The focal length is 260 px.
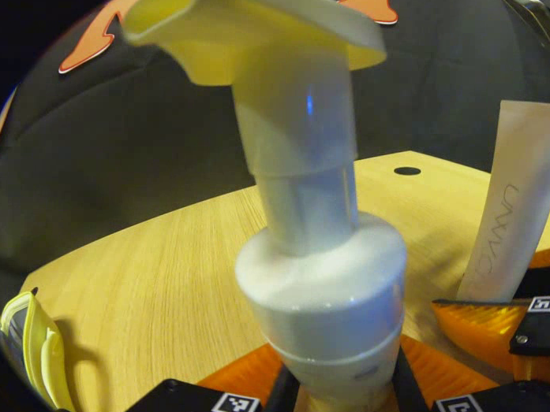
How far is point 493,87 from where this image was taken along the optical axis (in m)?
0.519

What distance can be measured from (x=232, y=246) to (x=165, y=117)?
0.296 metres

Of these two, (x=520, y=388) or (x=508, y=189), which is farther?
(x=508, y=189)

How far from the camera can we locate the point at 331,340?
61 mm

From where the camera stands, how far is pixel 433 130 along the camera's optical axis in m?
0.588

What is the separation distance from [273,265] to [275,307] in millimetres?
15

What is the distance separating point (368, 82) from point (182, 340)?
607 mm

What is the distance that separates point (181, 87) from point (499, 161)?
472 mm

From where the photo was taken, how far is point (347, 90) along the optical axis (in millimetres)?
56

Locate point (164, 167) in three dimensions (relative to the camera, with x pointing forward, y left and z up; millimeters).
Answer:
(457, 219, 87)

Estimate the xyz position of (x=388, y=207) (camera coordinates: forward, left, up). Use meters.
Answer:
(0.334, -0.161, -0.001)

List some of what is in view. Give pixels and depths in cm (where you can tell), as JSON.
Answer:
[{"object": "white pump bottle", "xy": [317, 276], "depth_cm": 6.4}, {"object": "tube", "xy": [514, 213], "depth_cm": 9.2}, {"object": "small yellow-rimmed suitcase", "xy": [33, 347]}, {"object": "wooden table", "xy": [159, 291], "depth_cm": 27.3}]

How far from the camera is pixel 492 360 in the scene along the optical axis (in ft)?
0.236

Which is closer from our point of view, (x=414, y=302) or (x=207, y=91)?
(x=414, y=302)

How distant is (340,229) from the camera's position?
67mm

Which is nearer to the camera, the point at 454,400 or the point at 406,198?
the point at 454,400

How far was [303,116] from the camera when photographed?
54 millimetres

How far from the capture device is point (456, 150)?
2.089 feet
